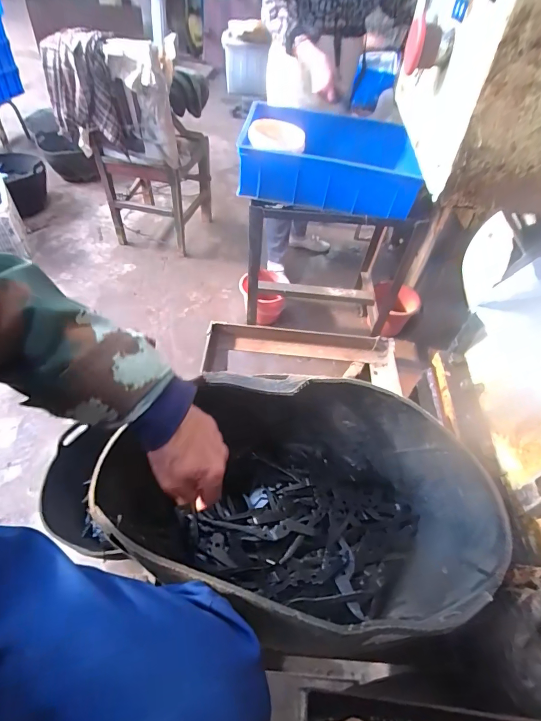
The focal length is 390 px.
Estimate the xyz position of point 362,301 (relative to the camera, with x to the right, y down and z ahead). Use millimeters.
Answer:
(384, -247, 1625)

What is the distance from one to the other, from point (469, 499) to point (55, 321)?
48.9 centimetres

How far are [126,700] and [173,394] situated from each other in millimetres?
221

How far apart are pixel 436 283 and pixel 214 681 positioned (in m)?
1.743

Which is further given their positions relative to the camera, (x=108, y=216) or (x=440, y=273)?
(x=108, y=216)

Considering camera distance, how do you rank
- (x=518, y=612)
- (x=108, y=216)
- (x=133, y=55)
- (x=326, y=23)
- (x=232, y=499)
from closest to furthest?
(x=518, y=612) → (x=232, y=499) → (x=326, y=23) → (x=133, y=55) → (x=108, y=216)

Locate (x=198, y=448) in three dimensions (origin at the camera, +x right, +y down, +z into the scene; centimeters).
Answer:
(-7.3, 8.9, 39.2)

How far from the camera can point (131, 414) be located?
35.1cm

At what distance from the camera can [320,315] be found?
187.0cm

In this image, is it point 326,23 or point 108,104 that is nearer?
point 326,23

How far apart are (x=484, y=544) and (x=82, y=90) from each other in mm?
1872

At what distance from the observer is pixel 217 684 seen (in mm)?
240

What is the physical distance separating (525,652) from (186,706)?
1.239ft

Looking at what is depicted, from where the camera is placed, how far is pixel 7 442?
4.447 ft

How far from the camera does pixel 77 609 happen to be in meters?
0.261

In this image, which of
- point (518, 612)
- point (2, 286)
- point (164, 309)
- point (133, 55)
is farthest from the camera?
point (164, 309)

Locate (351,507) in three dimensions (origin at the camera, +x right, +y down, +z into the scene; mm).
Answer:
(113, 205, 541)

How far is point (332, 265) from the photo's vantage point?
2.098m

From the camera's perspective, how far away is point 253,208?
1159 mm

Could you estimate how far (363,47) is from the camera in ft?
4.514

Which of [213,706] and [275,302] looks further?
[275,302]

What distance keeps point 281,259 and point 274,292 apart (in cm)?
47.9

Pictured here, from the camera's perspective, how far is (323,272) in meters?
2.101
